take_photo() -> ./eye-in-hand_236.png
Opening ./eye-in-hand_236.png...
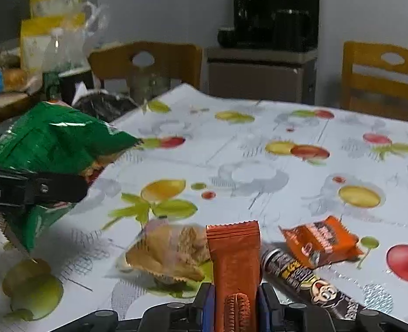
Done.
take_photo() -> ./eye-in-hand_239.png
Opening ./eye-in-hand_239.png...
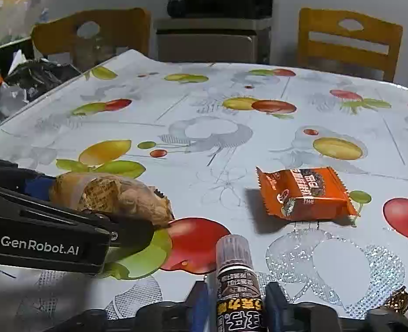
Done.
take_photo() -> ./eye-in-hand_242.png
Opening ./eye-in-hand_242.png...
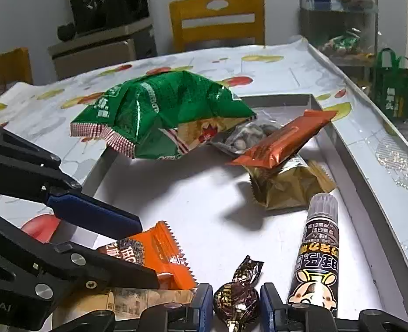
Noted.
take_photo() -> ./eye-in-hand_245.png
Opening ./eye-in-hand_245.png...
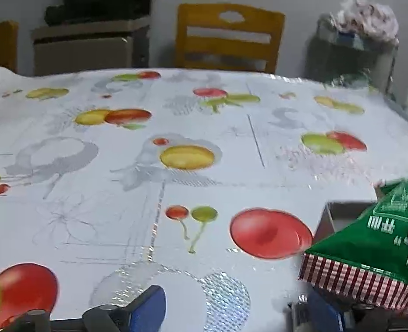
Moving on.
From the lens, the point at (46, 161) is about 31.0cm away.
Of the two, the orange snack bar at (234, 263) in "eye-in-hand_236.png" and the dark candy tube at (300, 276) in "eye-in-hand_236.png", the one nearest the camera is the orange snack bar.
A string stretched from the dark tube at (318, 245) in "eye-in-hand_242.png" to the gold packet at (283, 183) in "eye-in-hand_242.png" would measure 5.6cm.
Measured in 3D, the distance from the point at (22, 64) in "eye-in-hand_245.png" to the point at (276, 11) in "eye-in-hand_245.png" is 124.7cm.
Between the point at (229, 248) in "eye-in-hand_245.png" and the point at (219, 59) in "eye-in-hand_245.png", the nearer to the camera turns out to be the point at (229, 248) in "eye-in-hand_245.png".
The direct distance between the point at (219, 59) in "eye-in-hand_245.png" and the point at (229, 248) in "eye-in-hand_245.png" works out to 125.7cm.
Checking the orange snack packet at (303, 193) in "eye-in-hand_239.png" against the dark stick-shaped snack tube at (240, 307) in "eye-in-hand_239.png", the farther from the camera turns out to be the orange snack packet.
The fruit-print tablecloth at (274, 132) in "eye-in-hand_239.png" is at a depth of 36.5cm.
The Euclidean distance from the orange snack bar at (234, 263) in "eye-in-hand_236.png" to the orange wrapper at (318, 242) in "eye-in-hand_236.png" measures 14.3cm.
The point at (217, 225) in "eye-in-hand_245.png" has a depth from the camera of 23.1cm.
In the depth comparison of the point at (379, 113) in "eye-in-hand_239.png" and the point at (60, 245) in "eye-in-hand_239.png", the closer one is the point at (60, 245) in "eye-in-hand_239.png".
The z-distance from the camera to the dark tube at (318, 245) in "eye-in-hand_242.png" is 16.2cm.
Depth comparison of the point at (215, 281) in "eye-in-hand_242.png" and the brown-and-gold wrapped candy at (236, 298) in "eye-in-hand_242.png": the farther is the point at (215, 281) in "eye-in-hand_242.png".
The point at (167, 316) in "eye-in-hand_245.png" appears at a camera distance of 16.2cm.
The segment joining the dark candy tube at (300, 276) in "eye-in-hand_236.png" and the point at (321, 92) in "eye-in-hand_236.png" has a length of 141.1cm.
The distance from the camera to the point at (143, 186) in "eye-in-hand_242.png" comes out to 28.2cm.
